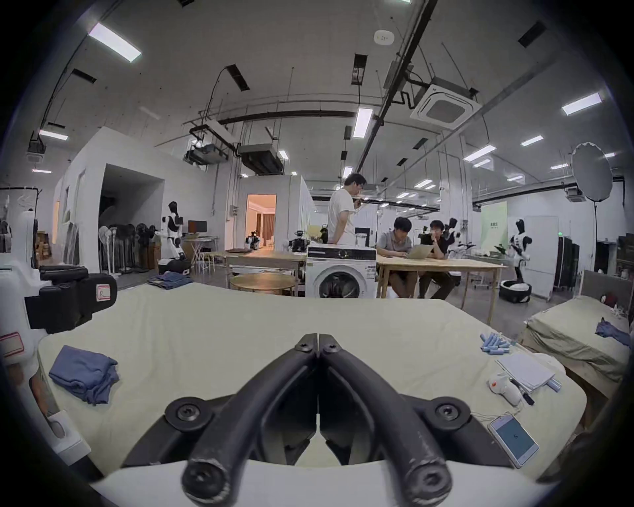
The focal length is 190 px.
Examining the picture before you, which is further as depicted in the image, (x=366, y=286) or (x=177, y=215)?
(x=177, y=215)

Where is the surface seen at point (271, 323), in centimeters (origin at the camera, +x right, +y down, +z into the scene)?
(-18.2, 28.1, 70.2)

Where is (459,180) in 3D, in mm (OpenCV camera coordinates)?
(5095, -2636, 5135)

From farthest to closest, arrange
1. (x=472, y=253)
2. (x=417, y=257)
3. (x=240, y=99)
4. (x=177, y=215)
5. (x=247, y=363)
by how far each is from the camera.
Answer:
(x=240, y=99), (x=472, y=253), (x=177, y=215), (x=417, y=257), (x=247, y=363)

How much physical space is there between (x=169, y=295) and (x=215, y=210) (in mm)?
5804

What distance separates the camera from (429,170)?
23.131ft

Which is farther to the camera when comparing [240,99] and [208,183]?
[208,183]

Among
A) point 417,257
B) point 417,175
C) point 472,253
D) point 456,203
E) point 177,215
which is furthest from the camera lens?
point 417,175

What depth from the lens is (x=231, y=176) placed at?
5.712 meters

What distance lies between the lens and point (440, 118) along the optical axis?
2322mm

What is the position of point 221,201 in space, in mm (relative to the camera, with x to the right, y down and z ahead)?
(-3244, -1772, 5669)

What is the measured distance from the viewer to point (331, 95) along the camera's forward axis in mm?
4267

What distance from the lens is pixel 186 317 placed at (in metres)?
0.631

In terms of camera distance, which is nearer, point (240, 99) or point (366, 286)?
point (366, 286)

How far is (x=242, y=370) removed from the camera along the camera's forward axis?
40.2 cm

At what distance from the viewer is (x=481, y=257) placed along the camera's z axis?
3279mm

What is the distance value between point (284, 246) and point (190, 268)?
2543 millimetres

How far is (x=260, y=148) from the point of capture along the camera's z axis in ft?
15.546

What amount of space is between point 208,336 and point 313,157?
391.01 inches

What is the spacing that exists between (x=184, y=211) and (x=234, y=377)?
5.802 metres

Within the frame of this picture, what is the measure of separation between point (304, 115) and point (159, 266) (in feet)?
14.556

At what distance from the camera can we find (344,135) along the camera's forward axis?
22.264ft

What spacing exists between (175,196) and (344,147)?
7.252 metres
